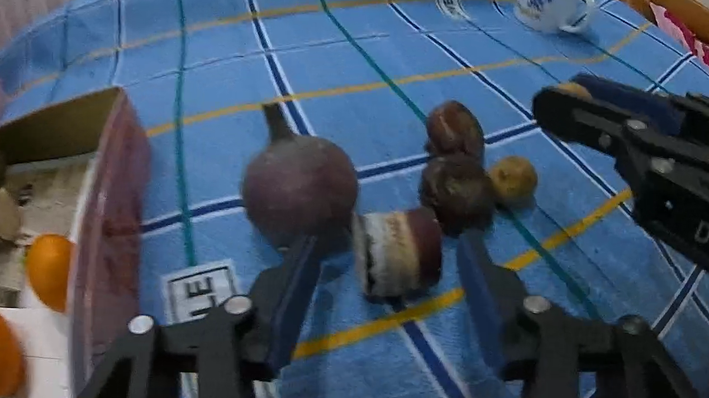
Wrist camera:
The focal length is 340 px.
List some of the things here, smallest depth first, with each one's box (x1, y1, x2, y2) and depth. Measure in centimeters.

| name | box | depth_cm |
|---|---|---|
| dark brown fruit | [241, 104, 358, 247] | 12.3 |
| dark brown fruit | [420, 154, 496, 236] | 15.3 |
| small yellow fruit | [488, 156, 537, 207] | 16.5 |
| dark brown fruit | [426, 100, 484, 162] | 18.3 |

